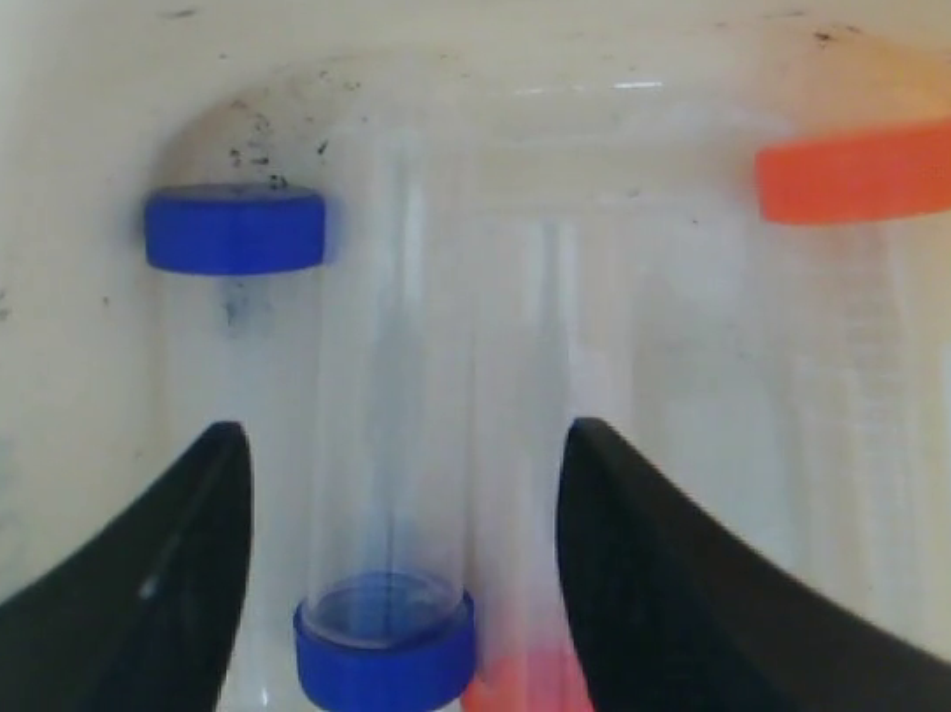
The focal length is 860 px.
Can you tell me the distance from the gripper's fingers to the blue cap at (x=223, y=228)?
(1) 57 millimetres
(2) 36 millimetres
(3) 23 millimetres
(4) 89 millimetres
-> (1)
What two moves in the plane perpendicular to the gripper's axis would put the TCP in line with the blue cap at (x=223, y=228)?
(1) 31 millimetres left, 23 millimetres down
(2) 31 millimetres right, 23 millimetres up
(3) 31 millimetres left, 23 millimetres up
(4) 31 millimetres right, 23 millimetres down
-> (3)
